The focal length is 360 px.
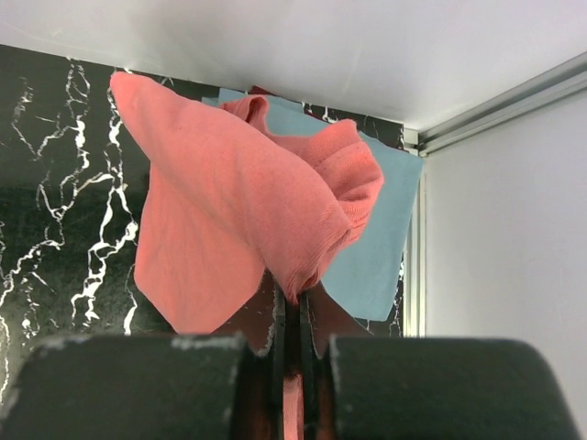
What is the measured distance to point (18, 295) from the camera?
35.2cm

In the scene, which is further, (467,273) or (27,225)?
(467,273)

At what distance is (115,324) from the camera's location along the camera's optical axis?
0.378 meters

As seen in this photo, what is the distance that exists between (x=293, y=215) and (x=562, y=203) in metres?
0.372

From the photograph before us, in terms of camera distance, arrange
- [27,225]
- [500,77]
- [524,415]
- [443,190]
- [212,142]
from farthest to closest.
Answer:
[443,190]
[500,77]
[27,225]
[212,142]
[524,415]

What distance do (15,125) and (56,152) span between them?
0.045m

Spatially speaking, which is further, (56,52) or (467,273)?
(467,273)

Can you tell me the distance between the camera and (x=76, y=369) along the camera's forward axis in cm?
3.2

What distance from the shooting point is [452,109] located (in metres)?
0.478

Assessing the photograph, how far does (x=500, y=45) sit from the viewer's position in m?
0.334

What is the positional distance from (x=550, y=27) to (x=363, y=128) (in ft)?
0.773

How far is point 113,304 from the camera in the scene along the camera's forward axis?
1.245ft

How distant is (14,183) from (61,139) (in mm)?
64

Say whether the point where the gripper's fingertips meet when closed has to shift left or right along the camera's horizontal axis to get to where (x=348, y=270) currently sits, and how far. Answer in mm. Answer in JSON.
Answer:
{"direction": "right", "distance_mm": 64}

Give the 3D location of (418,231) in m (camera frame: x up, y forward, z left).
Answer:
(-0.012, 0.550, -0.186)

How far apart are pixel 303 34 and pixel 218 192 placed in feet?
0.798

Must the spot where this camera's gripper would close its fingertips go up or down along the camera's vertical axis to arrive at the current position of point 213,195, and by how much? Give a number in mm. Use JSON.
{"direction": "up", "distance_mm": 32}

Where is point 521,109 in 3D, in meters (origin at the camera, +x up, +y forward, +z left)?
(0.133, 0.412, -0.260)

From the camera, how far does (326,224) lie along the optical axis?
118 millimetres

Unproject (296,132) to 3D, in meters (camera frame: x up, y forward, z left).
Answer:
(0.104, 0.409, 0.001)

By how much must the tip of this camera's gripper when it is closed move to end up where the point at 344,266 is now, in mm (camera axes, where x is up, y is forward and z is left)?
(-31, 278, -58)

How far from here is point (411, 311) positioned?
50.9cm

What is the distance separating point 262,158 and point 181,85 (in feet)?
1.118

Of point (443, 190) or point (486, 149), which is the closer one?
point (486, 149)

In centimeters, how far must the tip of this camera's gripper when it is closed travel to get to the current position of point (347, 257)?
28.6

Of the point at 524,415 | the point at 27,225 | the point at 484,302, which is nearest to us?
the point at 524,415

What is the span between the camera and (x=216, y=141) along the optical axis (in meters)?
0.158
